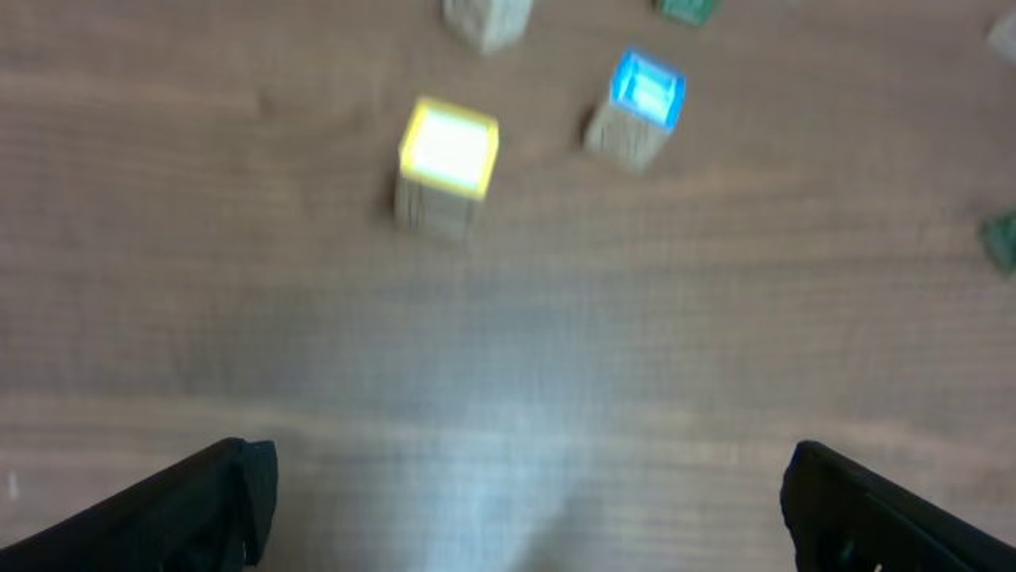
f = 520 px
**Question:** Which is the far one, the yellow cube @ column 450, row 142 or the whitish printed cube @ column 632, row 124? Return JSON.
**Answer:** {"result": "whitish printed cube"}

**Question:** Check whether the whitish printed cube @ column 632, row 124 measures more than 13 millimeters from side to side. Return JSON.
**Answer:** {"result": true}

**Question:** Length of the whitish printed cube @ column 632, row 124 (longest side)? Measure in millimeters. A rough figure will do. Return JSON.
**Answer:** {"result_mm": 45}

